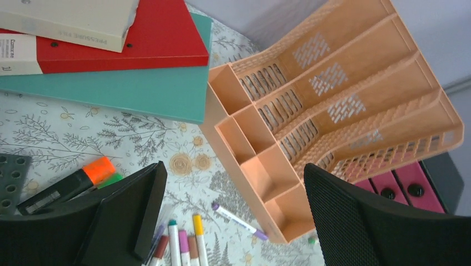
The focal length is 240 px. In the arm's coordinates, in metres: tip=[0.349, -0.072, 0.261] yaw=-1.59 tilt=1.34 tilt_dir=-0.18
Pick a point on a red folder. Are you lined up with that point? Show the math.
Red folder: pixel (164, 44)
Spot straight below the gripper: (135, 207)
Offset right in the picture ≈ -0.017 m (measured in the arm's xy plane; from this camera angle, the point appears right of the landing spot)
Offset up in the picture ≈ 0.221 m
Picture right, in the arm's axes = (cos(yaw), sin(yaw)) = (cos(-1.59), sin(-1.59)) = (-0.019, -1.000)
Picture up, in the arm's axes = (-sin(yaw), cos(yaw)) = (1.000, -0.019)
Move = offset right × picture right + offset up × picture up = -0.017 × (-0.019, -1.000) + 0.221 × (1.000, -0.019) = (0.221, 0.013) m
Target = tip + move = (0.349, -0.072) + (0.221, 0.013) = (0.570, -0.059) m
Length of the move = √(0.221² + 0.013²) = 0.221 m
Lined up (within 0.02 m)? 0.221 ≥ 0.02, so no
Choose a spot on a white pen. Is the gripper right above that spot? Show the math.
White pen: pixel (221, 210)
Spot straight below the gripper: (135, 207)
Offset right in the picture ≈ 0.137 m
Offset up in the picture ≈ 0.004 m
Picture right, in the arm's axes = (cos(yaw), sin(yaw)) = (cos(-1.59), sin(-1.59)) = (-0.019, -1.000)
Picture up, in the arm's axes = (-sin(yaw), cos(yaw)) = (1.000, -0.019)
Move = offset right × picture right + offset up × picture up = 0.137 × (-0.019, -1.000) + 0.004 × (1.000, -0.019) = (0.001, -0.137) m
Target = tip + move = (0.349, -0.072) + (0.001, -0.137) = (0.350, -0.209) m
Length of the move = √(0.001² + (-0.137)²) = 0.137 m
Lined up (within 0.02 m)? 0.137 ≥ 0.02, so no
